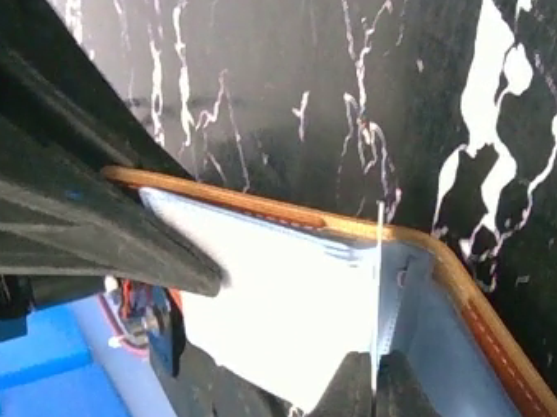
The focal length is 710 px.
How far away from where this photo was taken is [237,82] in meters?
0.26

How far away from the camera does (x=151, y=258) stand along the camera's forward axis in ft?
0.63

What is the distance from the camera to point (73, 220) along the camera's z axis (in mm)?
184

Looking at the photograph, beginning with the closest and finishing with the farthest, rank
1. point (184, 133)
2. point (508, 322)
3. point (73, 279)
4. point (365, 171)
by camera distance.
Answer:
point (508, 322)
point (365, 171)
point (184, 133)
point (73, 279)

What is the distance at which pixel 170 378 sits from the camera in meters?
0.46

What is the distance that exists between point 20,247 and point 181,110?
0.13m

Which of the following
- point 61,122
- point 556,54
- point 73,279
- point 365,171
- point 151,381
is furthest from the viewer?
point 151,381

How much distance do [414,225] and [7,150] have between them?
9.4cm

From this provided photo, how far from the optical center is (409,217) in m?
0.18

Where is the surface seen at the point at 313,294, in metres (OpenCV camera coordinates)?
(0.009, 0.021, 0.171)

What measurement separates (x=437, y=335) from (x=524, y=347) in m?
0.02

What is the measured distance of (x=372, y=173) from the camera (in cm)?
19.1

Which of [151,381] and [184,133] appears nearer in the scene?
[184,133]

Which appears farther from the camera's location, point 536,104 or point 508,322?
point 508,322

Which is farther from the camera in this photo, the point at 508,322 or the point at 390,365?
the point at 508,322

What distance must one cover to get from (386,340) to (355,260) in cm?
2.4

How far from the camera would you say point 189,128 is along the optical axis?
31.6cm

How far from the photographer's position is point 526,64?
133mm

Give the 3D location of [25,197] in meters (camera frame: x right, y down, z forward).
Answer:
(-0.055, -0.002, 0.168)

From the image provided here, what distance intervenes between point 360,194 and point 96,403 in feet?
1.73

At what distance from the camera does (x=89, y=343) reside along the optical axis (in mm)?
722

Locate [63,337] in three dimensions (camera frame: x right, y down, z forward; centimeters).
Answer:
(-21.2, 13.1, 74.3)

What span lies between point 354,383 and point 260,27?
14.4 cm
